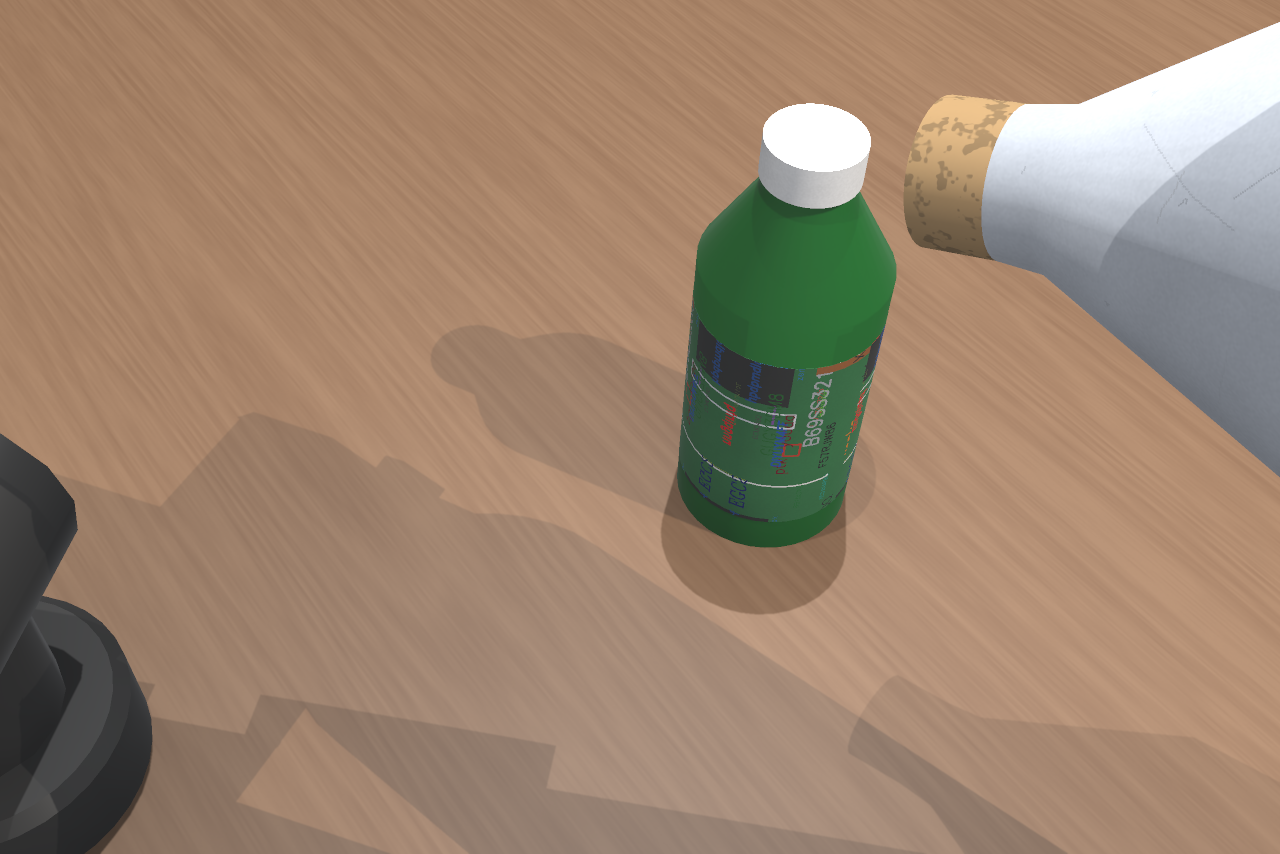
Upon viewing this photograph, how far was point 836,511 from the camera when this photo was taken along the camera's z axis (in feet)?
1.607

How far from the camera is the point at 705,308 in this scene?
0.418m

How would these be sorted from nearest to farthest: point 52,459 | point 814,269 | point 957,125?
1. point 957,125
2. point 814,269
3. point 52,459

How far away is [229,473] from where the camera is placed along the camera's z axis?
49.5 centimetres

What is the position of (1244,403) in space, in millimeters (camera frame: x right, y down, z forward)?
(95, -4, 218)

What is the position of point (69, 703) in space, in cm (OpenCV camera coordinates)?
(-16.2, 7.9, 39.6)

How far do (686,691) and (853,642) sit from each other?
59mm

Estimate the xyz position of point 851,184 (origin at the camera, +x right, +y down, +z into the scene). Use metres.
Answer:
(0.058, -0.067, 0.383)

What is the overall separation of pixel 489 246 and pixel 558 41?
0.487 feet

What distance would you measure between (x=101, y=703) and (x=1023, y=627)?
11.41 inches

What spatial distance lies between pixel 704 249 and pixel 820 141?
0.052 meters

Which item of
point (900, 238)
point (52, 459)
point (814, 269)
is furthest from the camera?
point (900, 238)

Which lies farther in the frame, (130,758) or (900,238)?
(900,238)

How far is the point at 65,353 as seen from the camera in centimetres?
53.0

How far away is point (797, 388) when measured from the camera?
0.419 m

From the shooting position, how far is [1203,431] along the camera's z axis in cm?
52.4

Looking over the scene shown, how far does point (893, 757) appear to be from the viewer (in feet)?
1.419

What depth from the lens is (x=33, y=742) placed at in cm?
38.3

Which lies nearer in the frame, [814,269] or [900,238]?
[814,269]

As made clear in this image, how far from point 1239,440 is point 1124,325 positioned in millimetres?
27

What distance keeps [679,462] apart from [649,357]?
2.48 inches

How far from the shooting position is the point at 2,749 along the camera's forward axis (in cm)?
37.5

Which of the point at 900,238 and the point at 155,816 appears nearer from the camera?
the point at 155,816
